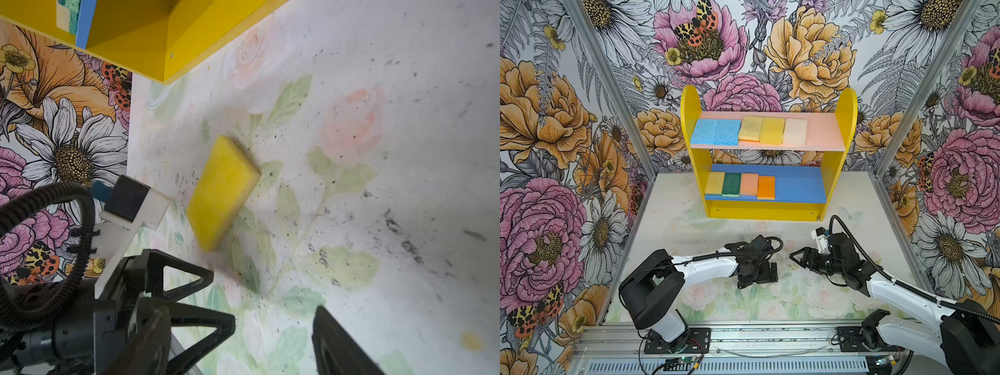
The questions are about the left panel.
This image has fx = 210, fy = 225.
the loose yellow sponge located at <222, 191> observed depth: 9.2 inches
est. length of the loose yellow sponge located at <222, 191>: 4.6 inches
